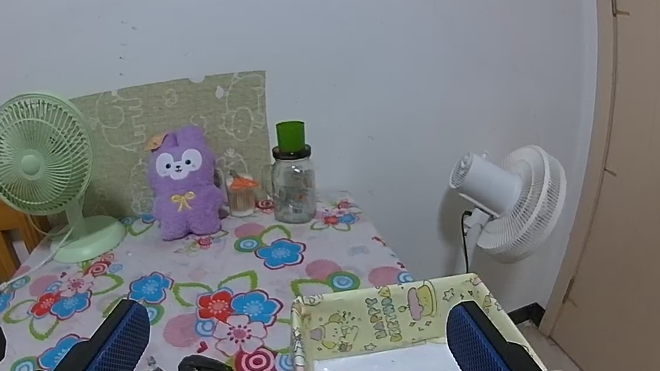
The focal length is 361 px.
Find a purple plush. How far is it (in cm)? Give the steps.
Pixel: (183, 184)
Edge pixels: (150, 188), (216, 177)
Span in pixels = sqrt((216 - 150)^2 + (188 - 177)^2) = 67 px
Physical span: about 13.1 cm
Distance from the camera = focal length * physical span / span in pixels = 361 * 13.1 / 67 = 70.6 cm
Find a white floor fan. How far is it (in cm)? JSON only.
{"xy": [516, 199], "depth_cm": 70.2}
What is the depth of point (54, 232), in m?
0.709
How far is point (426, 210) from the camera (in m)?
0.918
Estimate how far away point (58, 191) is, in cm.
51.1
